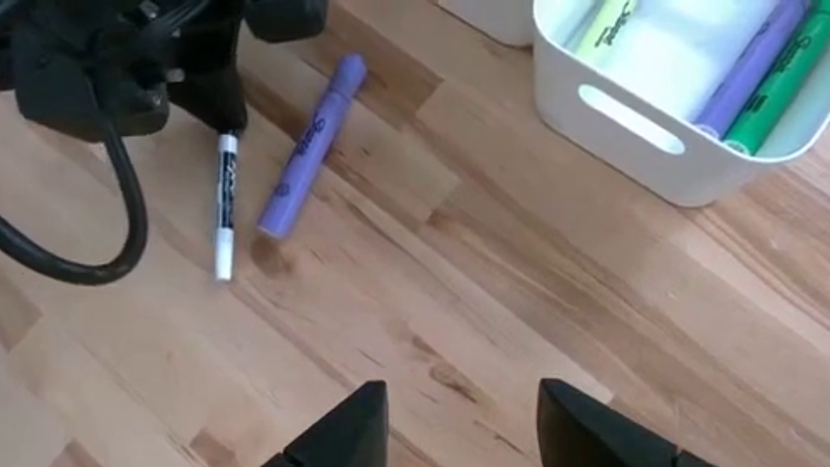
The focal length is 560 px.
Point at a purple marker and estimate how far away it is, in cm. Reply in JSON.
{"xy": [312, 147], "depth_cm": 32.5}
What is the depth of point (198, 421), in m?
0.318
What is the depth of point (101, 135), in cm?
23.3
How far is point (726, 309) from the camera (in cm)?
30.1
